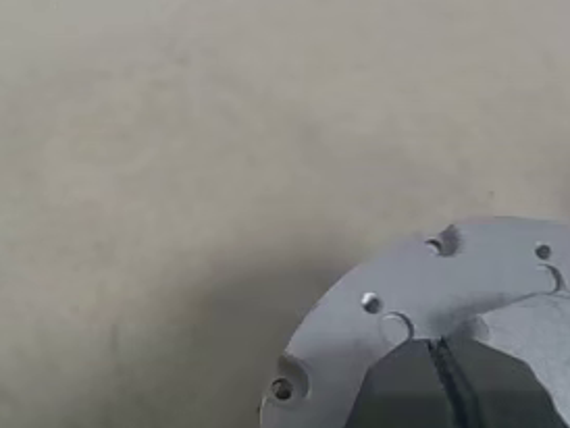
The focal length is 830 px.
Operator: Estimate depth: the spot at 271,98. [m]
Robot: 0.186 metres
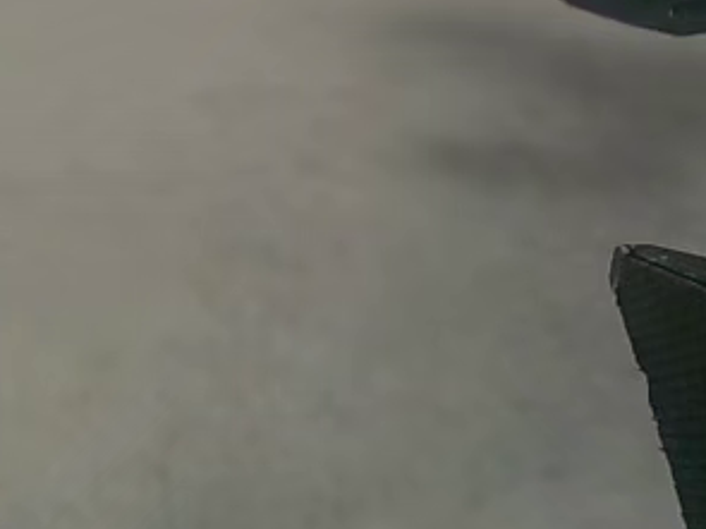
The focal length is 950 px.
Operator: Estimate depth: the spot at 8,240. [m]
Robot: 0.196 metres
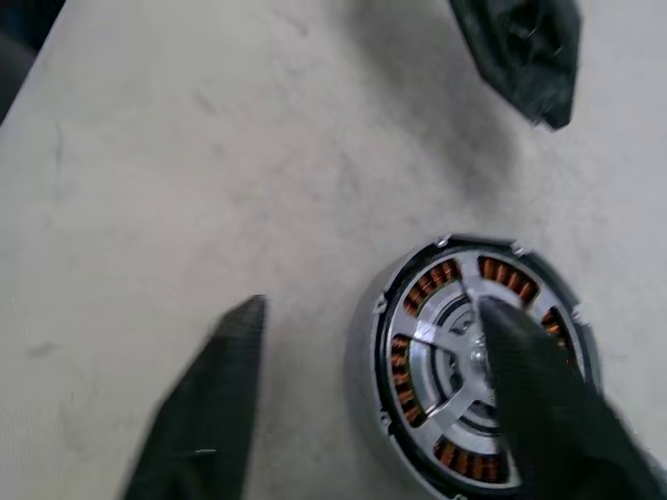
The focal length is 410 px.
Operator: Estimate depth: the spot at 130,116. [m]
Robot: 0.139 metres
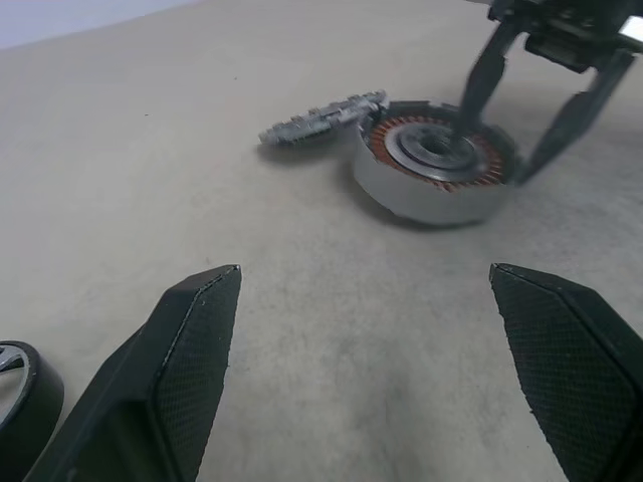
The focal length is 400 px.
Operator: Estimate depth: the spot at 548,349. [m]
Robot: 0.077 metres
